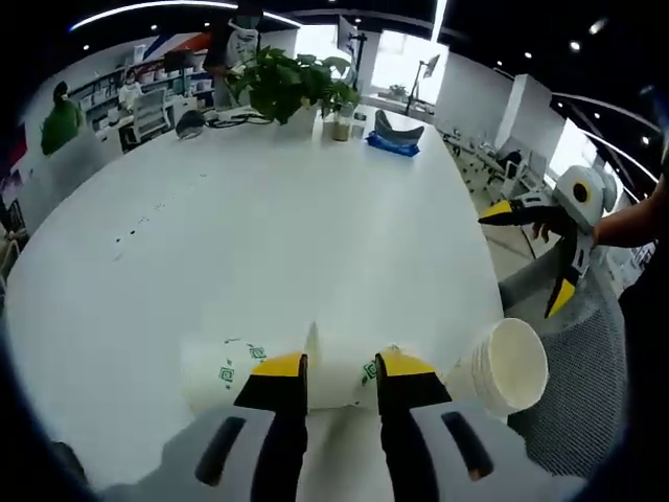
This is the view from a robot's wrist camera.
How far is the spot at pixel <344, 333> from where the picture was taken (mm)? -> 215
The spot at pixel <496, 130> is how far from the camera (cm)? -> 334.2
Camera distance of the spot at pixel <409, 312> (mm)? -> 245
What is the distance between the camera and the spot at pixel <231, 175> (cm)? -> 40.7
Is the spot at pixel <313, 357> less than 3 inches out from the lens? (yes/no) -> no
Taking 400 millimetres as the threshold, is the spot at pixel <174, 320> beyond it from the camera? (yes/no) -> no
